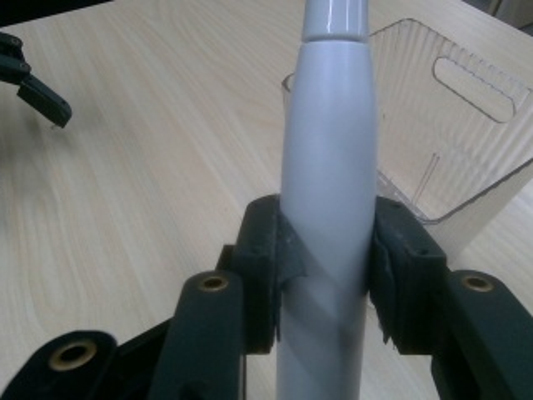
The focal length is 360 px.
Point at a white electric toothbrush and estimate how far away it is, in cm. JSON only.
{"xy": [327, 192], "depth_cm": 8.3}
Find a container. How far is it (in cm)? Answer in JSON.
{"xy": [472, 132], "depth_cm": 20.0}
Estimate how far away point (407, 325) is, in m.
0.074
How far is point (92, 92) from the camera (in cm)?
35.1
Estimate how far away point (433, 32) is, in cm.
19.7
